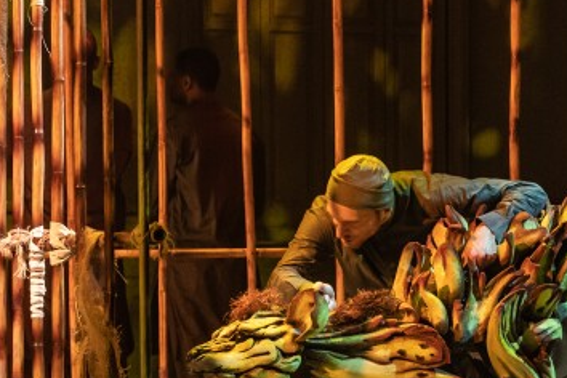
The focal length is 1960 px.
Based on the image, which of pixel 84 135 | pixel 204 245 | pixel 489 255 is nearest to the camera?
pixel 84 135

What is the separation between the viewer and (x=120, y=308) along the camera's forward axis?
454 centimetres

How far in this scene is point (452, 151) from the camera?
8206mm

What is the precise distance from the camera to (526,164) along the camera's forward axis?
8314 millimetres

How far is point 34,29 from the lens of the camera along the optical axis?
15.3 ft

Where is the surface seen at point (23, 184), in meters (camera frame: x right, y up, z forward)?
(-0.63, 0.01, 4.71)

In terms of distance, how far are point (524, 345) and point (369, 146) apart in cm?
329

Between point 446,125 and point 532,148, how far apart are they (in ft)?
1.30

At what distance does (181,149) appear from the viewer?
7.18m

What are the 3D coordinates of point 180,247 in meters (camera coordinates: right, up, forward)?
(-0.39, -0.22, 7.36)

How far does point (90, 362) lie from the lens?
4323 millimetres

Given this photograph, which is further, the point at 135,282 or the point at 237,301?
the point at 135,282

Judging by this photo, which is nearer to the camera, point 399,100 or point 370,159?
point 370,159

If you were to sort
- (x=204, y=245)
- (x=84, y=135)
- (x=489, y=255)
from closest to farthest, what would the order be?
(x=84, y=135) → (x=489, y=255) → (x=204, y=245)

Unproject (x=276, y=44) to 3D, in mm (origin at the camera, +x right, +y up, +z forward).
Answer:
(-30, 591, 8020)

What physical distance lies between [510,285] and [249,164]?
123 cm

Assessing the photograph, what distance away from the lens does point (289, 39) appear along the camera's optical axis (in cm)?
804

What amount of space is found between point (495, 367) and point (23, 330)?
3.85ft

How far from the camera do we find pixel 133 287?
25.6ft

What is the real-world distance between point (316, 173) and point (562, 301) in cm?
322

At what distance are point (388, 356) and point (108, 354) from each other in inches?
32.1

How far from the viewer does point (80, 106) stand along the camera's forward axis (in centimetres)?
415

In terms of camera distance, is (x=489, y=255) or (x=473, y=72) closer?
(x=489, y=255)
